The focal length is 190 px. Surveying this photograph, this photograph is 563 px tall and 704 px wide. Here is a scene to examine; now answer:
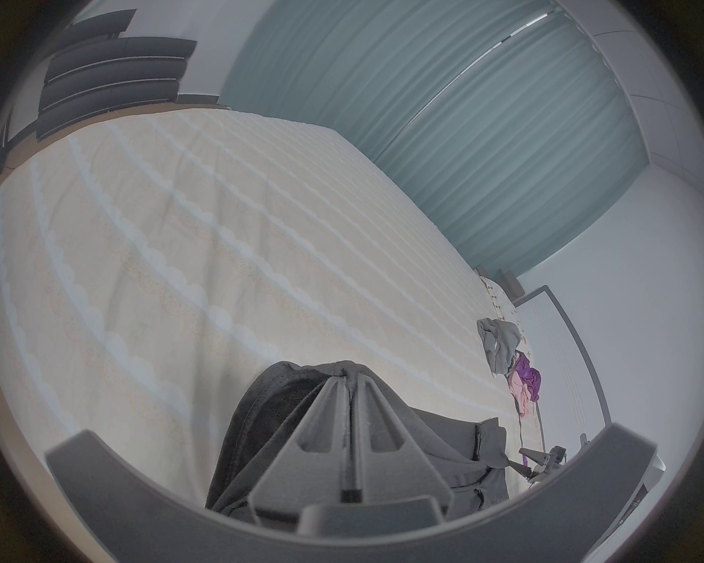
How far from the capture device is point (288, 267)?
0.224 metres

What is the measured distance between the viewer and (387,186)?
0.881 meters

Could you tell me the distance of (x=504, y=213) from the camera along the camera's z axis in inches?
48.31

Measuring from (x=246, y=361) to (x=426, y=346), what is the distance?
299 mm

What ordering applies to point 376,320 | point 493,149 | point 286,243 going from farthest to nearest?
point 493,149
point 376,320
point 286,243

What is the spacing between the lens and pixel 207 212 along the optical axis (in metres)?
0.183

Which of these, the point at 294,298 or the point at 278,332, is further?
the point at 294,298

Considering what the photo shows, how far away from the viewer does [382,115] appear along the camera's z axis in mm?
1066

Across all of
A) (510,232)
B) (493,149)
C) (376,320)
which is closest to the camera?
(376,320)

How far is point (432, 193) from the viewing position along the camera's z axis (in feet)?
4.331

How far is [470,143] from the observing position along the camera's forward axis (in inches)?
40.28

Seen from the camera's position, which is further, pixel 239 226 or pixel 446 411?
pixel 446 411

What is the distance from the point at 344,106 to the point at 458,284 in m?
1.422

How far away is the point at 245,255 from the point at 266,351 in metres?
0.106

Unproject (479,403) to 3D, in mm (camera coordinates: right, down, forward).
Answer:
(303, 290, 346)

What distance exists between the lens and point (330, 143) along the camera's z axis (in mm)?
723

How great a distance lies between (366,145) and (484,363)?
149.6 cm

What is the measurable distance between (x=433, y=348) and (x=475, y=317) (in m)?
0.438

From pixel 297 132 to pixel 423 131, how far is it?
1.011 meters

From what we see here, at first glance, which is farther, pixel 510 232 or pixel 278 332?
pixel 510 232

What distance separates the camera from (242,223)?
0.211 metres

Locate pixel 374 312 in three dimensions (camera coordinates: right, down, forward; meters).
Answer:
(0.036, 0.047, 0.284)

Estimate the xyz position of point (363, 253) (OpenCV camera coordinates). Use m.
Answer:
(0.024, -0.053, 0.354)
